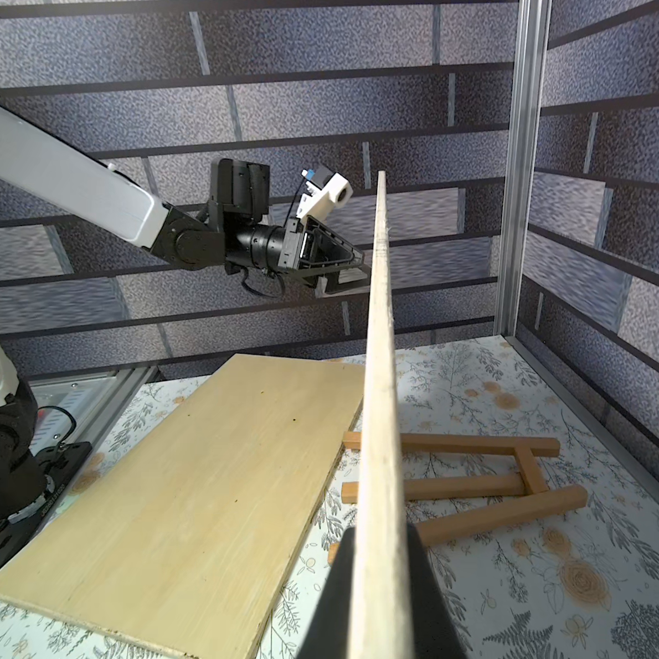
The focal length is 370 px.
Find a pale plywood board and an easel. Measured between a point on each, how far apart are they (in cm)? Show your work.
Pale plywood board: pixel (162, 564), depth ≈ 38.2 cm
Easel: pixel (542, 502), depth ≈ 39.8 cm
Difference across the image ≈ 40.2 cm
Depth difference = 39.8 - 38.2 = 1.6 cm
Distance = √(difference across the image² + depth difference²) = √(40.2² + 1.6²) = 40.2 cm
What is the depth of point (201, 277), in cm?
68.8
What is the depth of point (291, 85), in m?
0.582
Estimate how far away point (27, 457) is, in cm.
44.5
